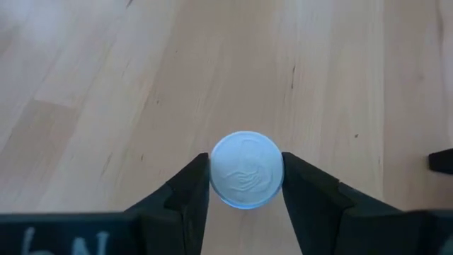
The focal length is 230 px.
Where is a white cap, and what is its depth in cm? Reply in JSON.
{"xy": [245, 154], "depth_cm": 10.2}
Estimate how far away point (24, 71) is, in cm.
19.7
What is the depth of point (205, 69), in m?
0.195
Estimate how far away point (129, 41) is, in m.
0.206
